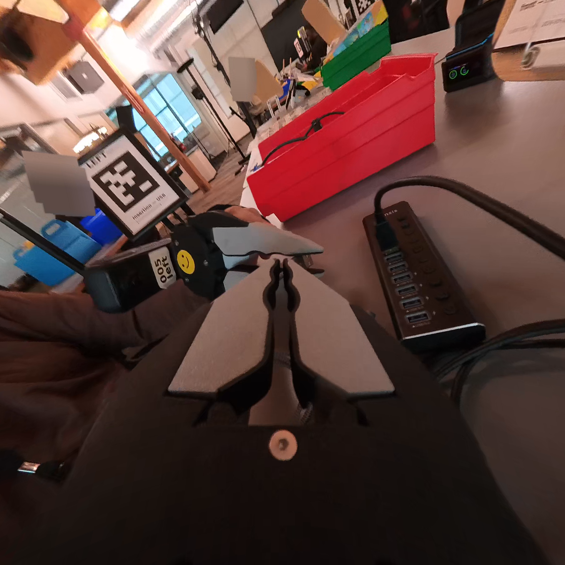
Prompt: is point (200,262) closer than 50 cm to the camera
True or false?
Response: true

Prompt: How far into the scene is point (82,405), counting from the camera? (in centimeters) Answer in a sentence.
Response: Point (82,405) appears at a camera distance of 32.2 cm.

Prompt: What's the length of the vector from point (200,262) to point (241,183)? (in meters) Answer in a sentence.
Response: In the real scene, point (200,262) and point (241,183) are separated by 4.390 m, point to point.

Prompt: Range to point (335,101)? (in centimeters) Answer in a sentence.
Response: From the viewpoint of this photo, point (335,101) is 47.1 cm away.

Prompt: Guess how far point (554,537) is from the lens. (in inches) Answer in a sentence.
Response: The range from the camera to point (554,537) is 4.0 in.

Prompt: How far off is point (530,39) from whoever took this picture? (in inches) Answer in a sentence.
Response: The z-distance from the camera to point (530,39) is 7.6 in.

